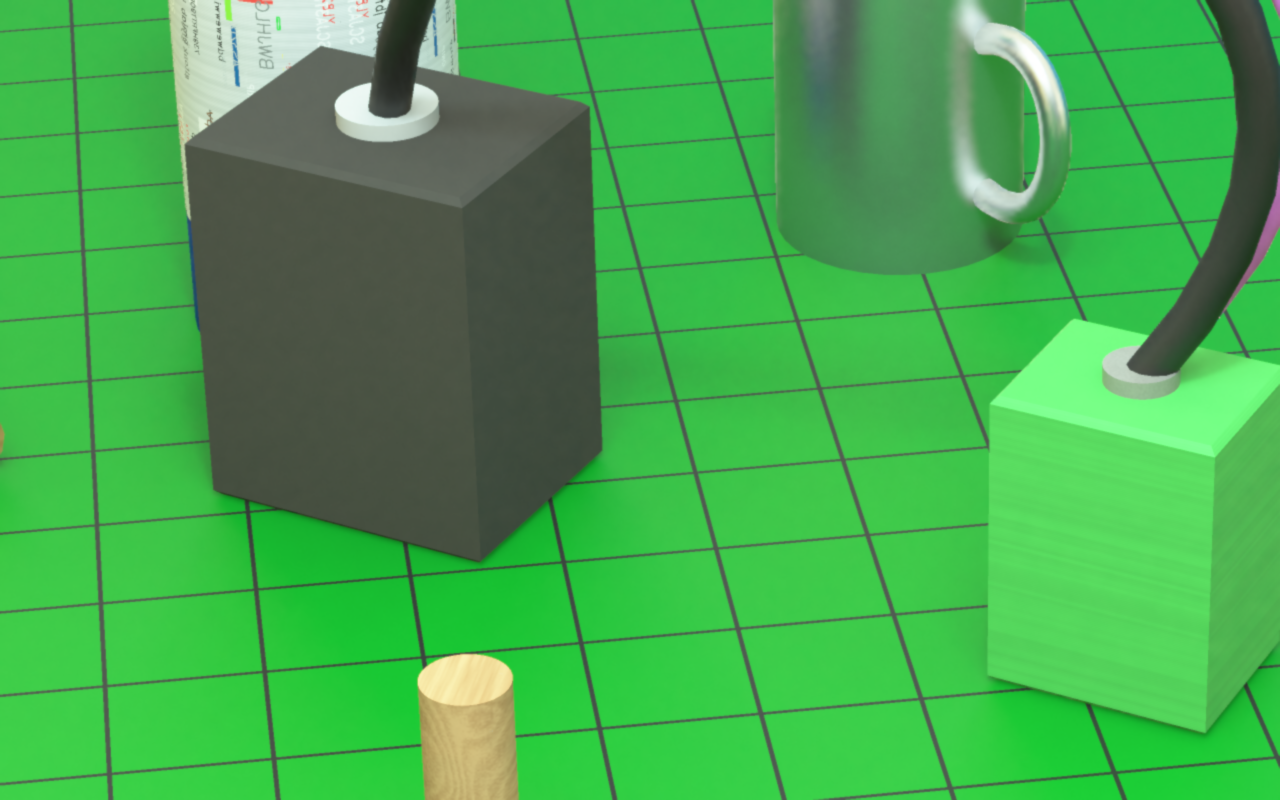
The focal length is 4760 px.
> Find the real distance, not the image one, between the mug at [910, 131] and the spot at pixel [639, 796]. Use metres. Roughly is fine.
The distance of the mug at [910, 131] from the spot at pixel [639, 796] is about 0.3m.
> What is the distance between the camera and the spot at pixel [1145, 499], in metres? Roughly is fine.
The distance from the camera to the spot at pixel [1145, 499] comes out to 1.3m.
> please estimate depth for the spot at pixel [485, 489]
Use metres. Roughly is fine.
Along the camera's viewing axis, the spot at pixel [485, 489] is 1.4m out.
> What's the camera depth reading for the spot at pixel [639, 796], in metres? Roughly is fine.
From where the picture was taken, the spot at pixel [639, 796] is about 1.3m away.
